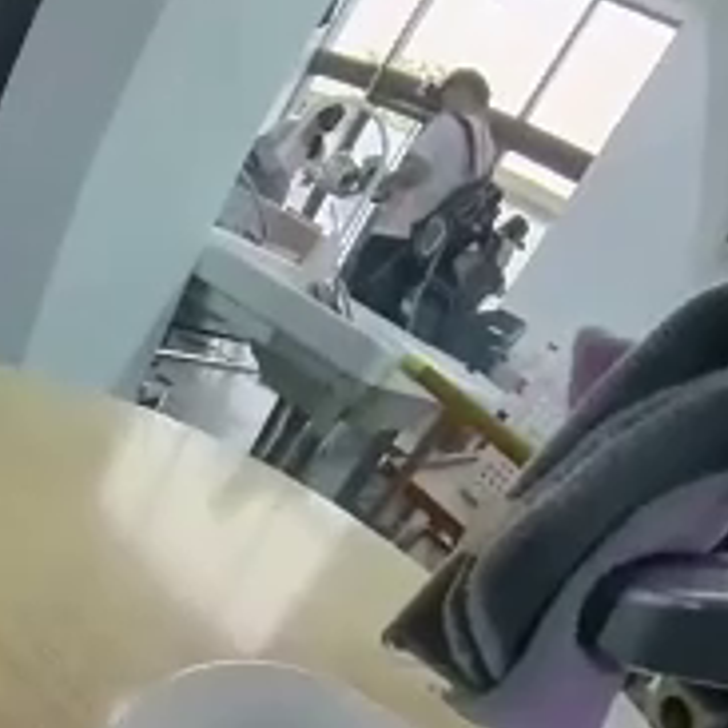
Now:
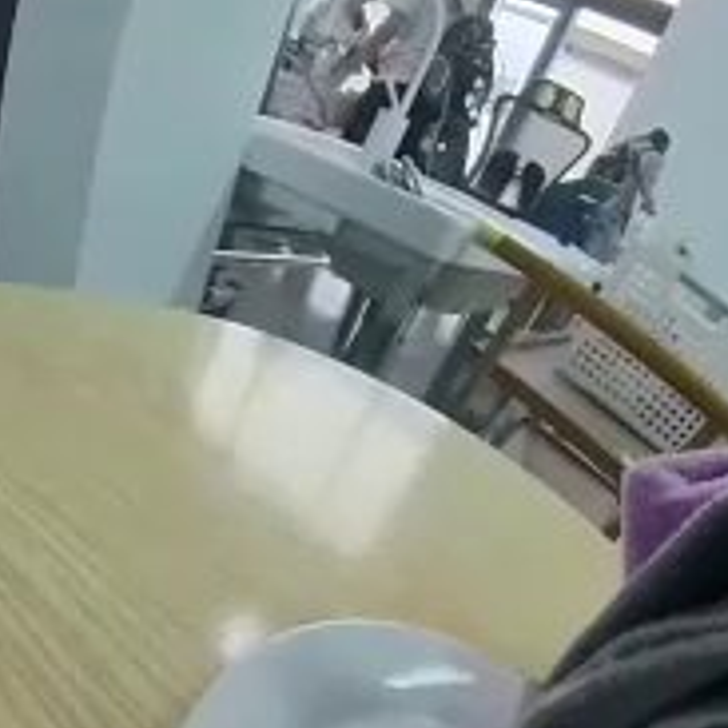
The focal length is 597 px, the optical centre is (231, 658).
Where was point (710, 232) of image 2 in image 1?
hidden
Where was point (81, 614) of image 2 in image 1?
[63, 689]
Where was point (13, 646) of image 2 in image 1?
[2, 715]
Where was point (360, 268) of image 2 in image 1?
[287, 380]
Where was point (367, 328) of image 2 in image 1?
[290, 436]
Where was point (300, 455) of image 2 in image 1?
[249, 555]
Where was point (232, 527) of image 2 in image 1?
[194, 618]
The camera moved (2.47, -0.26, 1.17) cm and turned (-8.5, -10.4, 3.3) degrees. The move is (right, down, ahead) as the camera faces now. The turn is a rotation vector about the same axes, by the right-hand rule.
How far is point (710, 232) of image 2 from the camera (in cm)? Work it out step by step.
In image 1: hidden, so can't triangulate
Estimated depth ≈ 236.5 cm
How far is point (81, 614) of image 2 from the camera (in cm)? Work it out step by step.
In image 1: (63, 689)
Lens distortion: small
Corrected for the turn = (63, 689) rotated by (8.5, 10.4, -3.3) degrees = (175, 607)
Parallax in x = 175 − 81 = 94 px
Pixels from centre = 175 − 231 = -56 px
Depth = (focal length × move right − pixels from centre × move ahead) / parallax = (597 × 2.47 − (-56) × 1.17) / 94 = (1474.59 − (-65.52)) / 94 = 1540.11 / 94 = 16.4 cm
